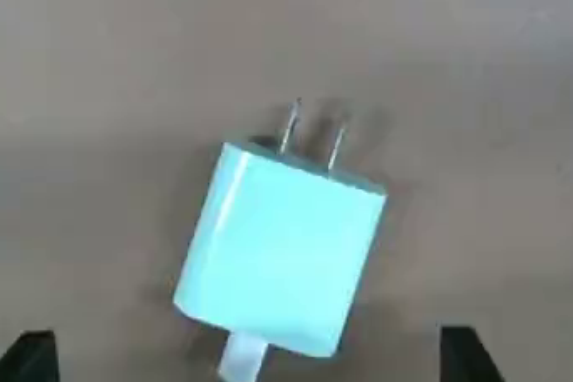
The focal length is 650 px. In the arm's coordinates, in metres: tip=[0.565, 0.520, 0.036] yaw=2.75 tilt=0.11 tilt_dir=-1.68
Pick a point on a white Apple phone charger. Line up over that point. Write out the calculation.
White Apple phone charger: at (280, 250)
Where the gripper would land: (254, 332)
Error right in the image: about 0.006 m
Error up in the image: about 0.020 m
Image right, in the arm's axes = (cos(yaw), sin(yaw)) = (cos(2.75), sin(2.75)) = (-0.924, 0.382)
Image up, in the arm's axes = (-sin(yaw), cos(yaw)) = (-0.382, -0.924)
Move = error right * image right + error up * image up = 0.006 * (-0.924, 0.382) + 0.020 * (-0.382, -0.924) = (-0.013, -0.016) m
Target = tip + move = (0.565, 0.520) + (-0.013, -0.016) = (0.552, 0.504) m
Distance to move = sqrt((-0.013)^2 + (-0.016)^2) = 0.021 m
Already lined up (within 0.02 m)? 0.021 >= 0.02, so no
